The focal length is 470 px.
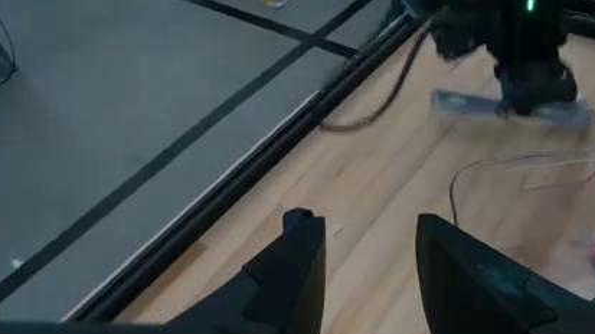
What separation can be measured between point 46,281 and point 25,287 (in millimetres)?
69

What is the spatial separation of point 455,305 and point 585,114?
1.598 feet

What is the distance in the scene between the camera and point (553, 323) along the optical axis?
0.190ft

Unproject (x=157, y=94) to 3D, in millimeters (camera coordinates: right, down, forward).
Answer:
(-619, -326, 2134)

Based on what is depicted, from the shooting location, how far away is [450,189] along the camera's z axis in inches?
17.41

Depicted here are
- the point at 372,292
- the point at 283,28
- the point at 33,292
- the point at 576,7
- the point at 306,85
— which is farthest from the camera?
the point at 283,28

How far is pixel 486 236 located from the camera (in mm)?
401

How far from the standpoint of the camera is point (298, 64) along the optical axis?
2.11 m

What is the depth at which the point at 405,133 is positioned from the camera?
0.50 m

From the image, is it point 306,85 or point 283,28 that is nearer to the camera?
point 306,85

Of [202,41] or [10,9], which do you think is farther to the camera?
[10,9]

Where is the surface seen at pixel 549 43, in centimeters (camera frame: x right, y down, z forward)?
(21.3, -10.4, 37.5)

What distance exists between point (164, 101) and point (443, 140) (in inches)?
70.17

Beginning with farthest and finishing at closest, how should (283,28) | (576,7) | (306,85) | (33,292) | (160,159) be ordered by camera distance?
(283,28)
(306,85)
(160,159)
(33,292)
(576,7)

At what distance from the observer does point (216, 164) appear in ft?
5.77

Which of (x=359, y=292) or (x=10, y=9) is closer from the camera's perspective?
(x=359, y=292)

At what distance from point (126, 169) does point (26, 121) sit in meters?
0.68

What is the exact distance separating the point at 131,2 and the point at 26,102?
92.5 centimetres

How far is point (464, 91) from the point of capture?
1.748ft

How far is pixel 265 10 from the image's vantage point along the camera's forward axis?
2.50 metres

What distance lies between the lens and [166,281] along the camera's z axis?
431 mm

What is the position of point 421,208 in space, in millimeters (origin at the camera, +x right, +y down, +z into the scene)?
(117, 39, 434)

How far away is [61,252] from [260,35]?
132.9 centimetres
